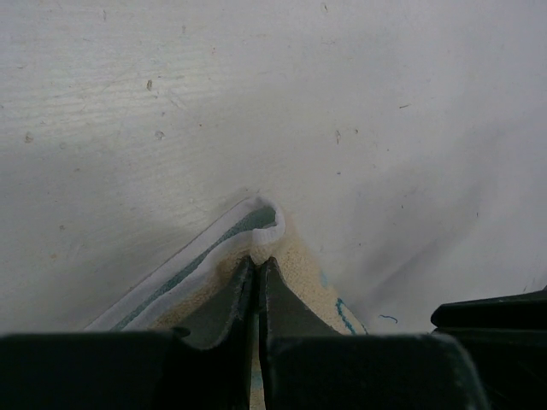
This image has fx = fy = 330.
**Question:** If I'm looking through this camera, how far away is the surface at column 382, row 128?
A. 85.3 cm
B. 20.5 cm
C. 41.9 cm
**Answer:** B.

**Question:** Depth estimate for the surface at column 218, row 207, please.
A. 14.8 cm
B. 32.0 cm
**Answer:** A.

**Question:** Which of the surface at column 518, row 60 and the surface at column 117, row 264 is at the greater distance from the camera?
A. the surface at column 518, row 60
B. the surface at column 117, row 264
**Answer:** A.

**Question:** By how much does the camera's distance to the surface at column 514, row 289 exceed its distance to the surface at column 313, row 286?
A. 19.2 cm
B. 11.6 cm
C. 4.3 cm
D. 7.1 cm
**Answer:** A.

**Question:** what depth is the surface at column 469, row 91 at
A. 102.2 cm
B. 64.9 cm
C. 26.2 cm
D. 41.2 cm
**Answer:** C.

